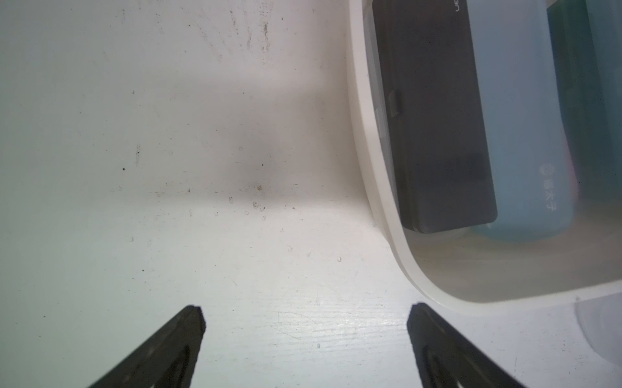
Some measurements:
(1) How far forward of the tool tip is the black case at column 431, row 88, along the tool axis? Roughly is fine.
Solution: about 0.13 metres
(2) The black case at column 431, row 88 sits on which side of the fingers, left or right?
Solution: right
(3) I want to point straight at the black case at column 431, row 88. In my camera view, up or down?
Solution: up
